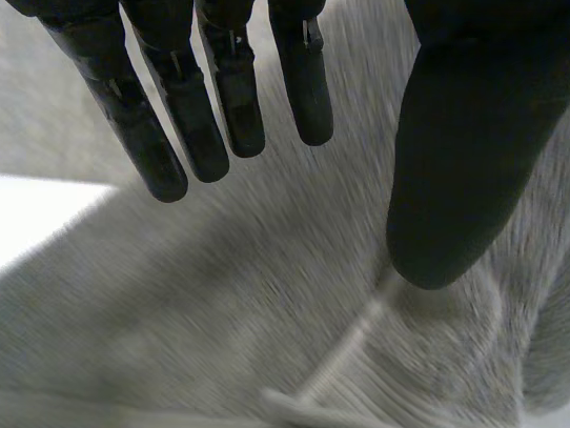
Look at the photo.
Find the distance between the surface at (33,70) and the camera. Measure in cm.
The surface at (33,70) appears at a camera distance of 54.1 centimetres.
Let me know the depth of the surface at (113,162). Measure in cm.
The surface at (113,162) is at a depth of 62.3 centimetres.
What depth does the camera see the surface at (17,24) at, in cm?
The distance between the lens and the surface at (17,24) is 52.0 centimetres.
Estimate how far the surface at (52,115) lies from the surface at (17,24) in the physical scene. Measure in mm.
The Euclidean distance from the surface at (17,24) to the surface at (52,115) measures 111 millimetres.
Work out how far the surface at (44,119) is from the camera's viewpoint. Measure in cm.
From the viewpoint of this photo, the surface at (44,119) is 56.2 centimetres away.
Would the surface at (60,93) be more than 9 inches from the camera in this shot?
yes
